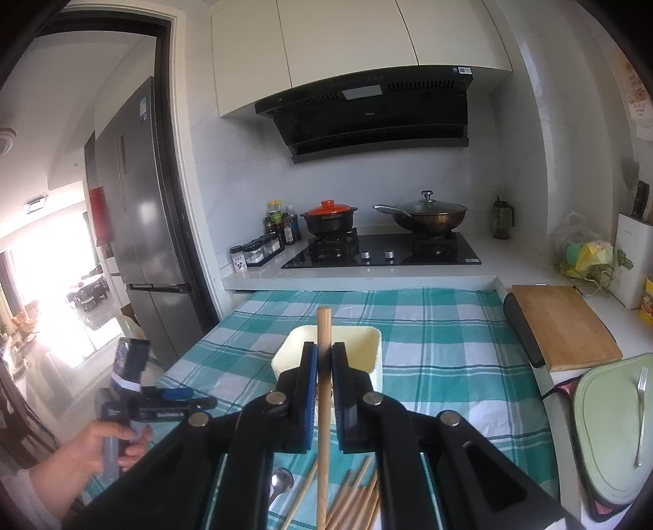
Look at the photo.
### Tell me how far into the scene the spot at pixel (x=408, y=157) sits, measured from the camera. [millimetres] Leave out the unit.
1088

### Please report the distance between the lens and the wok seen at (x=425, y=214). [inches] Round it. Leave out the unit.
32

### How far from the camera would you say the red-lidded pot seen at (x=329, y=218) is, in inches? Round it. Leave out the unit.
40

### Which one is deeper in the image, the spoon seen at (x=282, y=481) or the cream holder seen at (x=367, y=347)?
cream holder

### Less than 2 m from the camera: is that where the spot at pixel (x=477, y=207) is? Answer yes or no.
yes

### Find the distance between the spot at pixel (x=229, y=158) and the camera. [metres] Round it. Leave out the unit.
1.02

